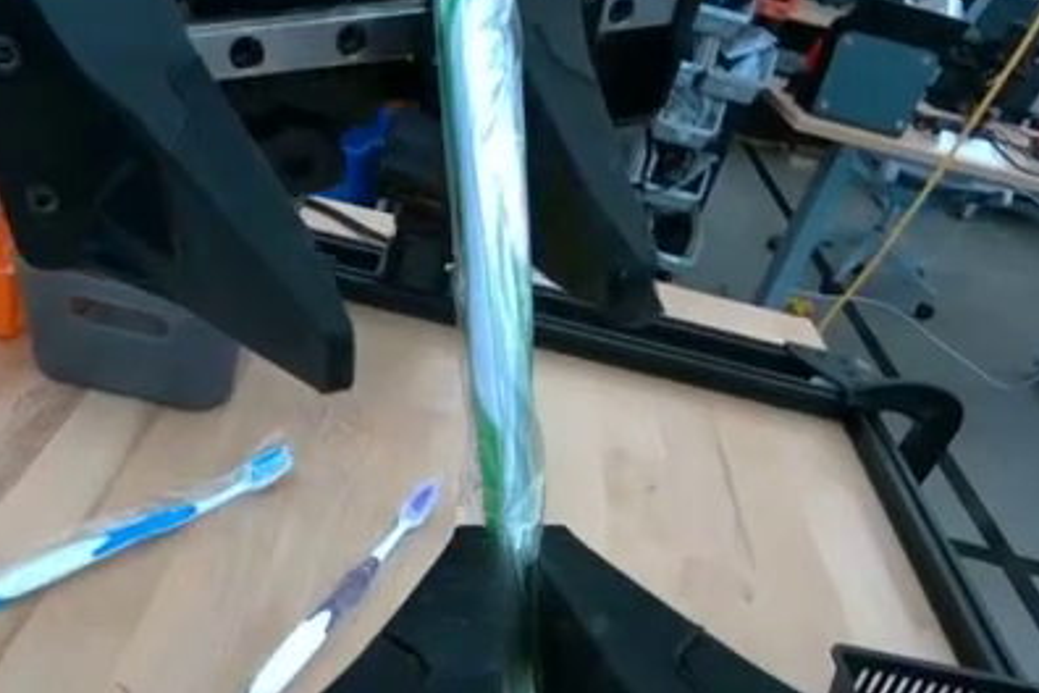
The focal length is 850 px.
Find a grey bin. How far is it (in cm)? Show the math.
Location: (124, 345)
Endpoints: (26, 316), (238, 365)
Apparent size = sqrt((238 - 26)^2 + (365 - 316)^2) = 218 px
Real size ≈ 12.4 cm
Distance = focal length * real size / apparent size = 850 * 12.4 / 218 = 48.3 cm
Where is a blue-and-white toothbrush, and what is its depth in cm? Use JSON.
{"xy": [48, 568], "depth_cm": 39.8}
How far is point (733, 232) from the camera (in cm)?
343.1
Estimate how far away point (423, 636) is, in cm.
7.3
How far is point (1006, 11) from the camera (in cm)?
242.2
